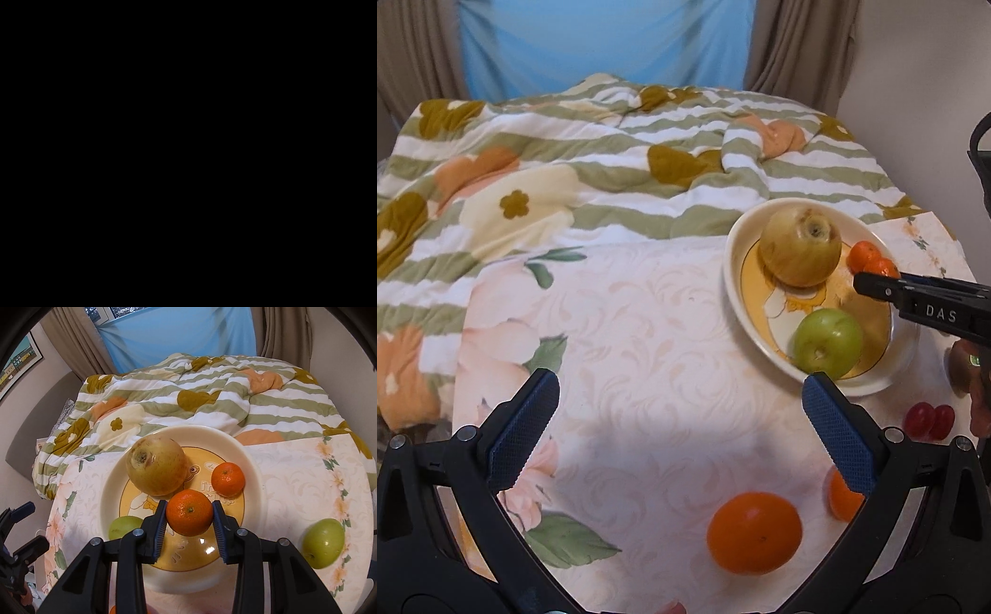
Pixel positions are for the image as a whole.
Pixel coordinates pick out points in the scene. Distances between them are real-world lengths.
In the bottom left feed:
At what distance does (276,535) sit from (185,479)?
0.131 metres

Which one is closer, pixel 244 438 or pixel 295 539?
pixel 295 539

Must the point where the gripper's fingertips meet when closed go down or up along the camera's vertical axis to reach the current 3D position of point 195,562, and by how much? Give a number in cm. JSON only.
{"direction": "down", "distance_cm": 6.3}

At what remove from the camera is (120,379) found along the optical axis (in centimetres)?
69.6

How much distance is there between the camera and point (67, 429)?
702 millimetres

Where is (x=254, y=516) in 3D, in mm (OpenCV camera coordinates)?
(63, 46, 123)

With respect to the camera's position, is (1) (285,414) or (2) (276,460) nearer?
(2) (276,460)

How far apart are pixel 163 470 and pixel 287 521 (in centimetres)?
15.1

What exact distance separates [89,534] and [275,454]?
0.321 meters

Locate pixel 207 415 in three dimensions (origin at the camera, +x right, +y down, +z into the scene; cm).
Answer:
(5.6, -16.2, 42.4)

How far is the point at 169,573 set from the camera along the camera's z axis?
12.5 centimetres

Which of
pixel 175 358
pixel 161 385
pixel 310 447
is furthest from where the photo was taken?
pixel 175 358

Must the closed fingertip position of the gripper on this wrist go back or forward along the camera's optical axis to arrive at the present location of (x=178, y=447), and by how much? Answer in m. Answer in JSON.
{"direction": "forward", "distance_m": 0.028}

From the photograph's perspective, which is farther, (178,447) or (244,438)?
(244,438)

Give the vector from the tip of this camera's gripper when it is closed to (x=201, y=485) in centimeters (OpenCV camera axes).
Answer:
(1.4, -1.6, 4.6)

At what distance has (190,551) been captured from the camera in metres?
0.138

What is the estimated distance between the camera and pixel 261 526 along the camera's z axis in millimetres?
110

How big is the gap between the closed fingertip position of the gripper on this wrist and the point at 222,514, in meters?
0.040

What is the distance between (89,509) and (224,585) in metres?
0.239

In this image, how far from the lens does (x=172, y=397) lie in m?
0.557

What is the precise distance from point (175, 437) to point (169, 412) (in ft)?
1.326

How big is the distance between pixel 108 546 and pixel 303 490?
209mm

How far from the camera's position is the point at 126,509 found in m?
0.182

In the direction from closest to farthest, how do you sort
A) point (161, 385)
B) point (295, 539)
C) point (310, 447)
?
1. point (295, 539)
2. point (310, 447)
3. point (161, 385)

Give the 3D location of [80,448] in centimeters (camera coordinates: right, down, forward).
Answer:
(-61.5, -11.0, 65.1)

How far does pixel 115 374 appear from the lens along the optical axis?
1.044 meters

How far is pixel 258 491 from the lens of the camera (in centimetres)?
12.9
